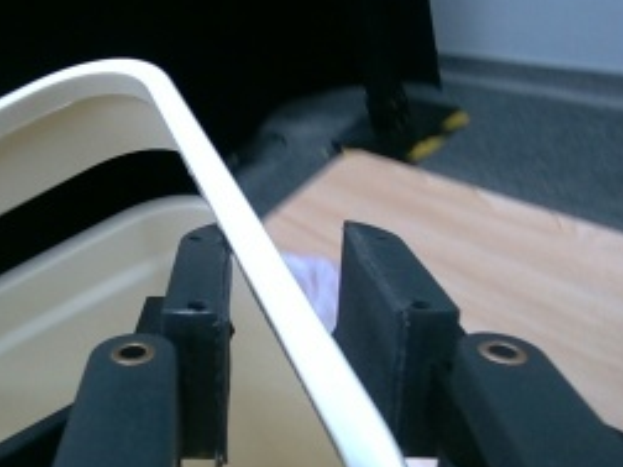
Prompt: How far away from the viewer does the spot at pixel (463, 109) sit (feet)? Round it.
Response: ~6 feet

